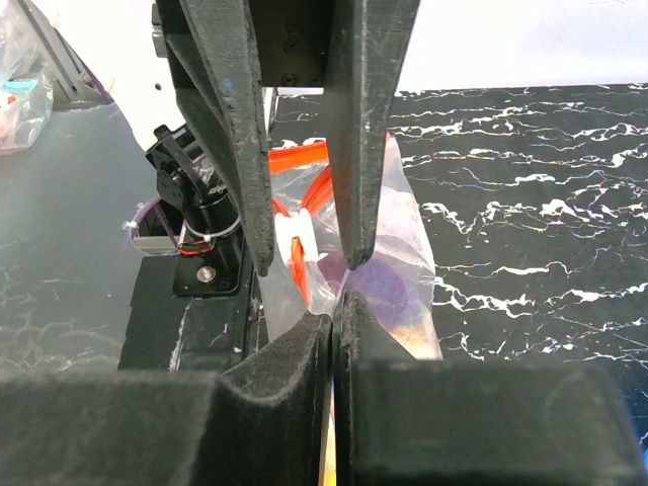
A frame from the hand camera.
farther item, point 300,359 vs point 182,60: point 182,60
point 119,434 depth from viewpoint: 3.1 centimetres
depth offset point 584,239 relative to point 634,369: 9.6 centimetres
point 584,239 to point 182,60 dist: 48.6 centimetres
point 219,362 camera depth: 42.7 centimetres
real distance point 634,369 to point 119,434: 48.1 centimetres
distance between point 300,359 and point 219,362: 36.7 centimetres
